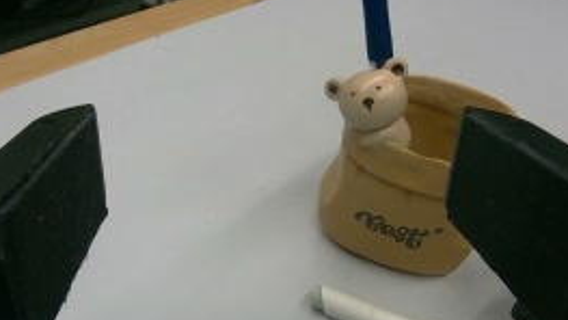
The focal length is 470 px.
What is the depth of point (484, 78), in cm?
38.1
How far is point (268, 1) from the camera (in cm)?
49.7
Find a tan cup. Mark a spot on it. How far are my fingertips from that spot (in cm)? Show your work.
Where the fingertips would meet: pixel (285, 164), depth ≈ 11.2 cm
Tan cup: pixel (385, 221), depth ≈ 22.0 cm
Forward = object depth - fingertip depth = 22.0 - 11.2 = 10.8 cm
Right of the fingertips ≈ 5.7 cm
Down from the fingertips ≈ 2.9 cm
Distance = √(forward² + right² + down²) = √(10.8² + 5.7² + 2.9²) = 12.6 cm
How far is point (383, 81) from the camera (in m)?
0.191
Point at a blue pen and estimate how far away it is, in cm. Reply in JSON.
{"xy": [379, 42], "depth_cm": 21.9}
